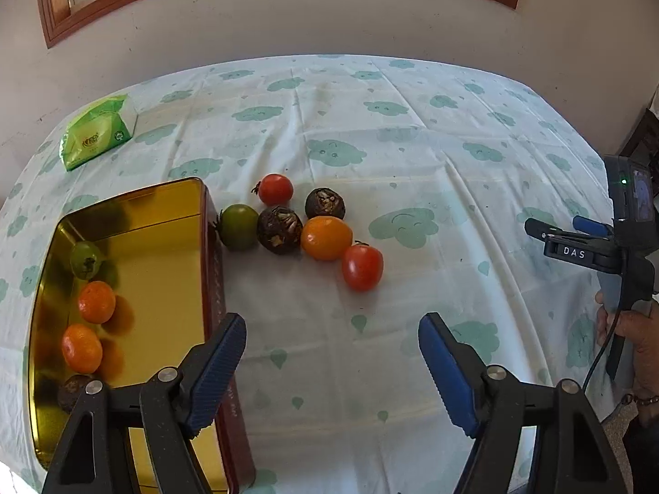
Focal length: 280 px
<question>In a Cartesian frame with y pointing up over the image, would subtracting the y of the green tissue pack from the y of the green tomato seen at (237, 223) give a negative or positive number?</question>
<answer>Negative</answer>
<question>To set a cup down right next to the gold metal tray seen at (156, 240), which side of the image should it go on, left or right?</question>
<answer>Left</answer>
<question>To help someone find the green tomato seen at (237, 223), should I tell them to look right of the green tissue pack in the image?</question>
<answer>Yes</answer>
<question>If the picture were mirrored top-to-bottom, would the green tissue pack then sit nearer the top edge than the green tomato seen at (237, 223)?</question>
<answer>No</answer>
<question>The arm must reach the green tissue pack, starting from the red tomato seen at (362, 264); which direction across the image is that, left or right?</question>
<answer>Left</answer>
